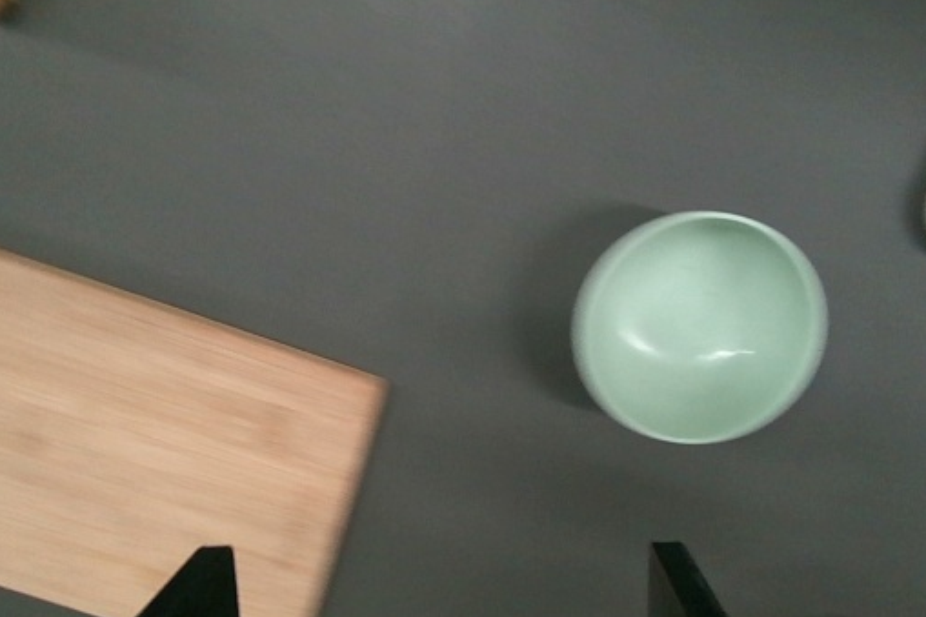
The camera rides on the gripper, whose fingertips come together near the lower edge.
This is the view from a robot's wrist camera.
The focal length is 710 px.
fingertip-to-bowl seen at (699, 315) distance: 31.9 cm
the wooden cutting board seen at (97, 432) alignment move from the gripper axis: left 25.1 cm, down 3.7 cm
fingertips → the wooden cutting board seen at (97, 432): 39.2 cm
